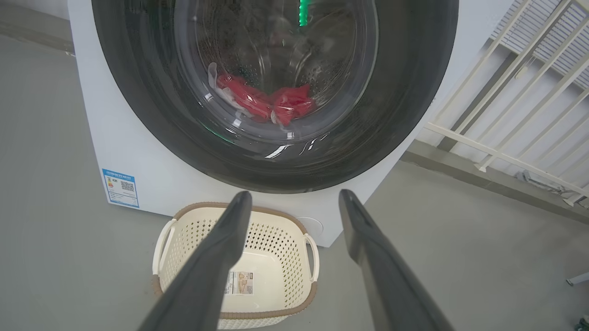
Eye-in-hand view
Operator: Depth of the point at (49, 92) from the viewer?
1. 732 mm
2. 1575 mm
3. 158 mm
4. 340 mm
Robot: 1
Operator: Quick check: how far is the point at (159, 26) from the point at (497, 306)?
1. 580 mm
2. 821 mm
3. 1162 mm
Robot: 3
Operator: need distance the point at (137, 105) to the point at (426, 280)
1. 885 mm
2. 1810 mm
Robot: 1
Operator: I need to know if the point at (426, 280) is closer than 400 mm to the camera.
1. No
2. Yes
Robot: 1
